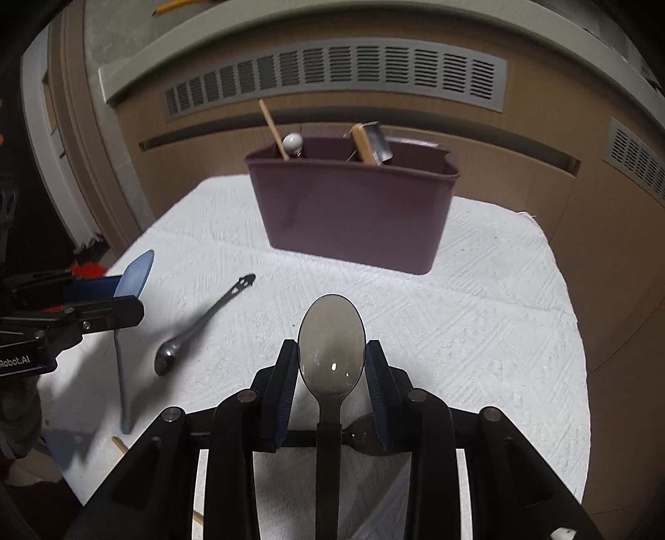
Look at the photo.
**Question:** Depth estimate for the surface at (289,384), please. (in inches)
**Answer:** 3.7 in

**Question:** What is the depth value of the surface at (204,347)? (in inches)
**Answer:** 7.7 in

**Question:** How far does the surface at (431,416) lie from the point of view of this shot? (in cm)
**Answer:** 6.7 cm

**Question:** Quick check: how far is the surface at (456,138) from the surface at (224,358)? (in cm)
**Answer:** 37.8 cm

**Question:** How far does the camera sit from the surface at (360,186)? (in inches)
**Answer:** 7.5 in

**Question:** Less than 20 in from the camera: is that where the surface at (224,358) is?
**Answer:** yes

